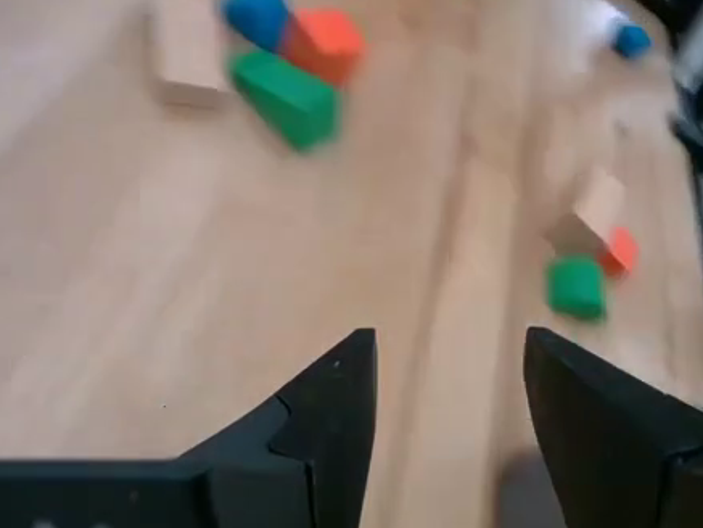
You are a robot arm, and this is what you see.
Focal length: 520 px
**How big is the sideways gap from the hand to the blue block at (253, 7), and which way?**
Left 8.6 cm

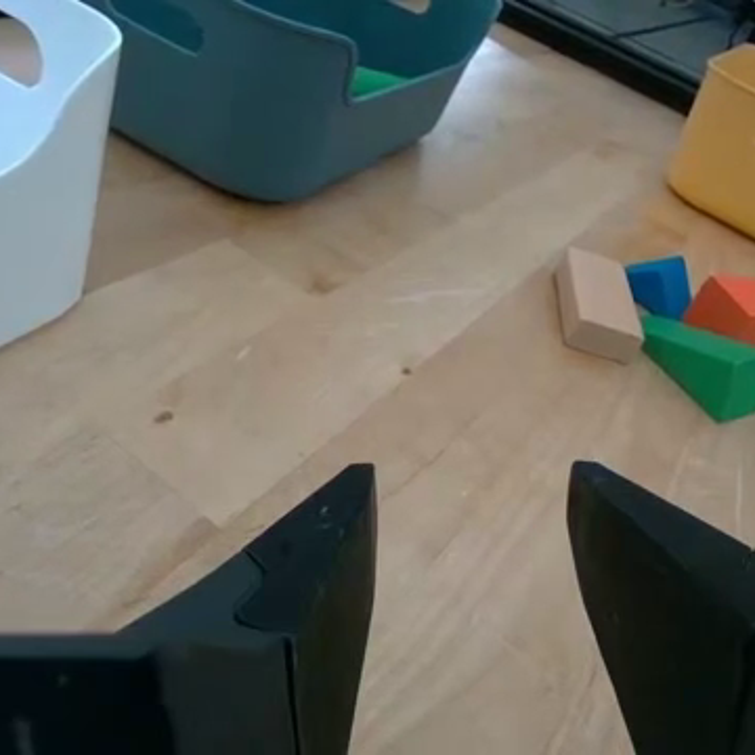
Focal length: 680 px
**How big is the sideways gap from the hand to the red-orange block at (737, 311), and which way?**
Right 13.3 cm

